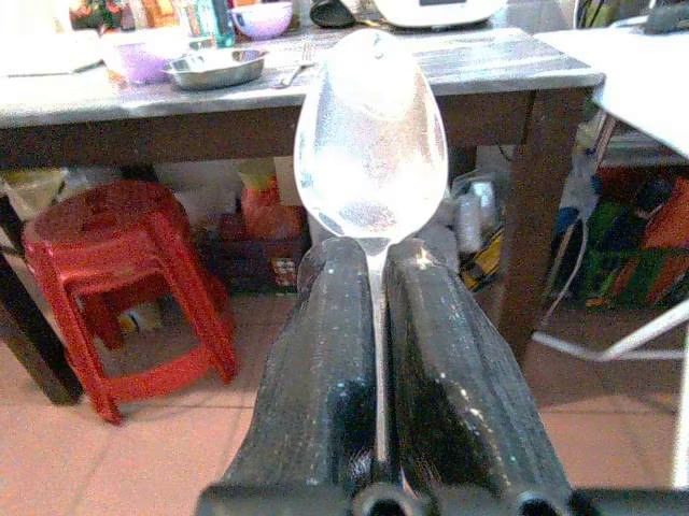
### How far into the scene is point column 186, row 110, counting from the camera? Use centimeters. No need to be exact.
approx. 58 cm

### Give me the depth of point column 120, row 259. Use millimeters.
approx. 848 mm

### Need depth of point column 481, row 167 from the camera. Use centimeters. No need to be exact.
approx. 126 cm

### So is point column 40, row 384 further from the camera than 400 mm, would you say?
yes

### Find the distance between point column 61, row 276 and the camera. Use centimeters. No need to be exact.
approx. 84 cm

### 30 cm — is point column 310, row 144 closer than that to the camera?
yes

